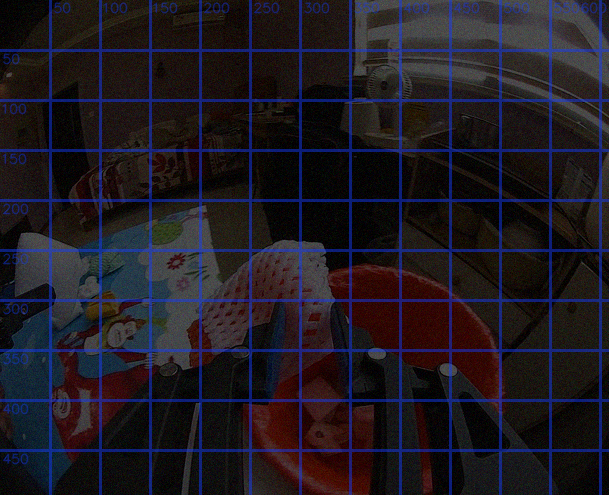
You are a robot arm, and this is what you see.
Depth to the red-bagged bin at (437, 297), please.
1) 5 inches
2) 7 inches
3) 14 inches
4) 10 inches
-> 4) 10 inches
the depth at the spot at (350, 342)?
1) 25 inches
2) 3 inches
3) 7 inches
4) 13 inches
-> 2) 3 inches
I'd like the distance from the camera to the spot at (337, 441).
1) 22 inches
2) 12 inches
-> 2) 12 inches
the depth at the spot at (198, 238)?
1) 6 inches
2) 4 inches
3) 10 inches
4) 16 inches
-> 4) 16 inches
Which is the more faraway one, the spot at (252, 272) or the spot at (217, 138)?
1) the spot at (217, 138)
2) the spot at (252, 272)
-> 1) the spot at (217, 138)
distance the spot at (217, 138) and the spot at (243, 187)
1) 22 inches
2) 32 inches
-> 1) 22 inches
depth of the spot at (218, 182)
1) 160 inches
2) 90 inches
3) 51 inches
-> 2) 90 inches
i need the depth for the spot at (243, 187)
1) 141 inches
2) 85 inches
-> 2) 85 inches
